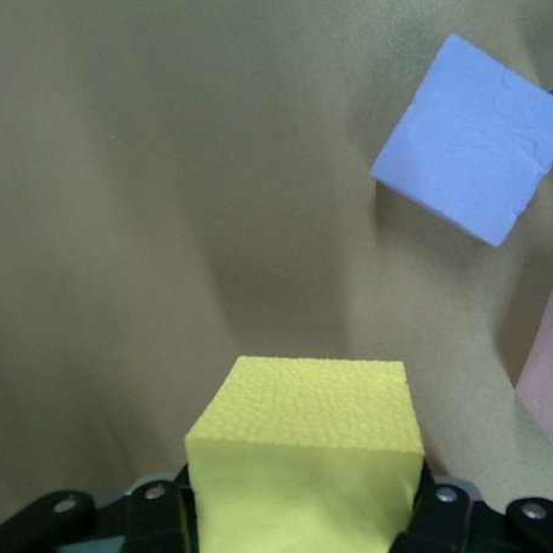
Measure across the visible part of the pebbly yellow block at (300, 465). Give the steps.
Actual size ≈ 5.7 cm
Opposite edges: (189, 465), (421, 465)
Size in the image = 421 − 189 = 232 px
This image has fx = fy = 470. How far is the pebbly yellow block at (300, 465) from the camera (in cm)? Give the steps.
Distance from the camera = focal length × actual size / size in the image = 470 × 5.7 / 232 = 11.5 cm
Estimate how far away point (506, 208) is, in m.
0.18
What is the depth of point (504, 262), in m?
0.24
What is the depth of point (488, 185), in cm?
18.0
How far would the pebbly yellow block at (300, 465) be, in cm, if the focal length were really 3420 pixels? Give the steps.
Distance from the camera = focal length × actual size / size in the image = 3420 × 5.7 / 232 = 84.0 cm
